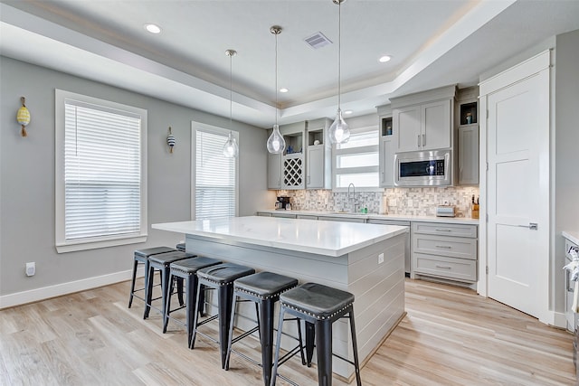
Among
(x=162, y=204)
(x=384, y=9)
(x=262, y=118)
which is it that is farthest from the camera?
(x=262, y=118)

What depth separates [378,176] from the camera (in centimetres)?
488

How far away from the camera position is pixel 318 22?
280cm

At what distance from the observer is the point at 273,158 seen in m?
6.21

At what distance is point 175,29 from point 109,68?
98cm

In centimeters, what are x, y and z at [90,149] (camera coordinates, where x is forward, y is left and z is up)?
(365, 258, 56)

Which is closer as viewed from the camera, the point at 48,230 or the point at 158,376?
the point at 158,376

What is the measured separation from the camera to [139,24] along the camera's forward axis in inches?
112

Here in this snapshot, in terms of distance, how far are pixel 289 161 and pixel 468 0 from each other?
3.98m

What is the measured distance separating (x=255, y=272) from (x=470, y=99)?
3.76 meters

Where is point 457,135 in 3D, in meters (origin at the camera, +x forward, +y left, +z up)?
(3.99, -2.38, 0.82)

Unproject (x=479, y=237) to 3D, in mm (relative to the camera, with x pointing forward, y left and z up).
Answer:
(3555, -2395, -560)

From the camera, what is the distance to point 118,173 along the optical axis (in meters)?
3.90

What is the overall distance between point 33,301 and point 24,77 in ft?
8.26

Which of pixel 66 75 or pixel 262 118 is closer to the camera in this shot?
pixel 66 75

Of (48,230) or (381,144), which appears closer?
(48,230)

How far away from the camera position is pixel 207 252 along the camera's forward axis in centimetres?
290

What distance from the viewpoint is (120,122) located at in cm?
393

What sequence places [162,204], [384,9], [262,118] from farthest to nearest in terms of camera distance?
1. [262,118]
2. [162,204]
3. [384,9]

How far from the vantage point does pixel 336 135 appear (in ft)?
8.91

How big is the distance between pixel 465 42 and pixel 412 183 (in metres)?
2.02

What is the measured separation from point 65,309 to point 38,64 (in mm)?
2742

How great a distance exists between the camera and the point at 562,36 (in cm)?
261
